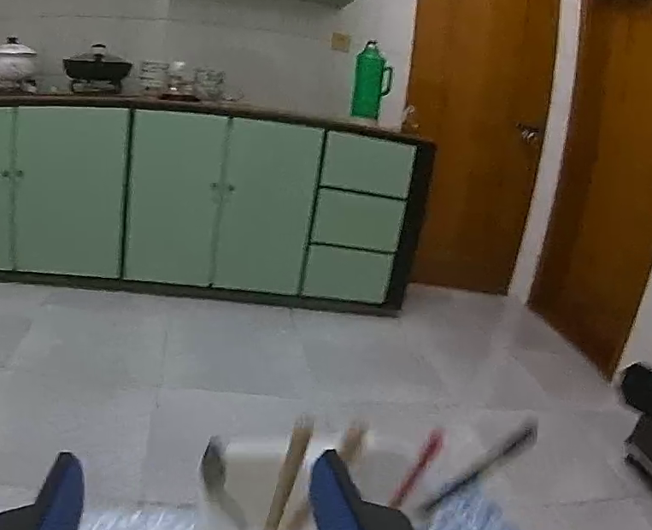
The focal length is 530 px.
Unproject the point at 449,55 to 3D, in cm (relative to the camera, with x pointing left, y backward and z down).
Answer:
(-69.6, -256.5, -109.5)

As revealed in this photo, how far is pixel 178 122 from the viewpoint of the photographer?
1876 millimetres

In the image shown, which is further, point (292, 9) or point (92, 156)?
point (292, 9)

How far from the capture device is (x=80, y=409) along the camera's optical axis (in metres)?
1.259

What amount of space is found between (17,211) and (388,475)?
1.997m

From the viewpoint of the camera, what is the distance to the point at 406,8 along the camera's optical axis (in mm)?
2439

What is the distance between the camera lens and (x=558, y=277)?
2.899 meters

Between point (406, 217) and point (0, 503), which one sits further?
point (406, 217)

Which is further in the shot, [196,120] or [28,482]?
[196,120]

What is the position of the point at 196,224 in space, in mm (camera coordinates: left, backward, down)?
(504, -2023, -164)

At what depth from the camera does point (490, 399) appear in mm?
1815

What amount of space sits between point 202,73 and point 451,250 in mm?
1668

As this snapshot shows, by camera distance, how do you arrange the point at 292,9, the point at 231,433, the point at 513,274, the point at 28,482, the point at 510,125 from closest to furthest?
1. the point at 28,482
2. the point at 231,433
3. the point at 292,9
4. the point at 510,125
5. the point at 513,274

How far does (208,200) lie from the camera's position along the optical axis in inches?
78.66

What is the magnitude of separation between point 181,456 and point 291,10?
206.2cm

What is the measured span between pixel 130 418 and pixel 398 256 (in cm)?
134.5

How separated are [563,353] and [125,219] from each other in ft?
6.972

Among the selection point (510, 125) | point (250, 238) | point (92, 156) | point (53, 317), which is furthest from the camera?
point (510, 125)

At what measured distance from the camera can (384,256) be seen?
87.73 inches

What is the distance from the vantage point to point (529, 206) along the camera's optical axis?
2951 millimetres

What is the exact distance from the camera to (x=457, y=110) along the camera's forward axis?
8.752ft

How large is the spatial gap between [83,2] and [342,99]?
1.342m

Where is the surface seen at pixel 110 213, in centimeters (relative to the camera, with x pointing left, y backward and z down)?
(83.4, -193.1, -21.7)
